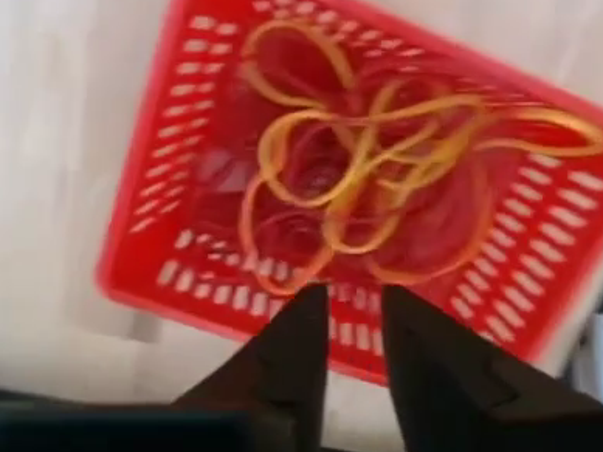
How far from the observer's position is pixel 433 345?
7.4 centimetres

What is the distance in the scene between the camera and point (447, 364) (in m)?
0.069

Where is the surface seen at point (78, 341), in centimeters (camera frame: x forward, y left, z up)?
(23.6, 10.4, -5.4)

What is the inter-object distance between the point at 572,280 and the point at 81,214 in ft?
0.628

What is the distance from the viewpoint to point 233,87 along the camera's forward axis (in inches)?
7.50

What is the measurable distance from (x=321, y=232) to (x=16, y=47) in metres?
0.137

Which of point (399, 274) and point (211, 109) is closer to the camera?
point (211, 109)

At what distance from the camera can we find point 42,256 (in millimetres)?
220

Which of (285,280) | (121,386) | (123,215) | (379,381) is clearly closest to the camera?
(123,215)

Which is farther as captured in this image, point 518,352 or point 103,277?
point 518,352

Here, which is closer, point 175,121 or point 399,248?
point 175,121

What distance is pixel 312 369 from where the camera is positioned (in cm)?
7.0

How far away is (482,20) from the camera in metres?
0.187

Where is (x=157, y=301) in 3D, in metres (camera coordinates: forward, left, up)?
(0.166, 0.047, -0.025)

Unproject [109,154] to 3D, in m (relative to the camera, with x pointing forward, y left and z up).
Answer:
(0.204, 0.078, 0.029)

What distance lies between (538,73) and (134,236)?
0.537ft

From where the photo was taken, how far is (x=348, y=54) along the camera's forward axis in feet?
0.572

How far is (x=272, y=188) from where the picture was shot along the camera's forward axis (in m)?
0.196

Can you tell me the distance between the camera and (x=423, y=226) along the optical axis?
0.210 meters

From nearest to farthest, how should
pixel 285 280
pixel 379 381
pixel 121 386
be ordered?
pixel 379 381 → pixel 285 280 → pixel 121 386

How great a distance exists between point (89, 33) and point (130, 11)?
0.059ft

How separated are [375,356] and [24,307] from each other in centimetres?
16.0

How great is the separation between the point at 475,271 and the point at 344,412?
99mm
